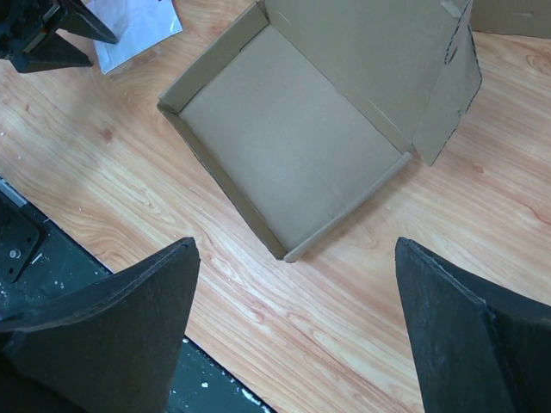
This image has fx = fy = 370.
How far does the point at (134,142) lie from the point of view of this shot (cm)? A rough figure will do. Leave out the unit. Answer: 40
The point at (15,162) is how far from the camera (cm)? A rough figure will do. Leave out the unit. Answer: 46
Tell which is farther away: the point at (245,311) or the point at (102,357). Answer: point at (245,311)
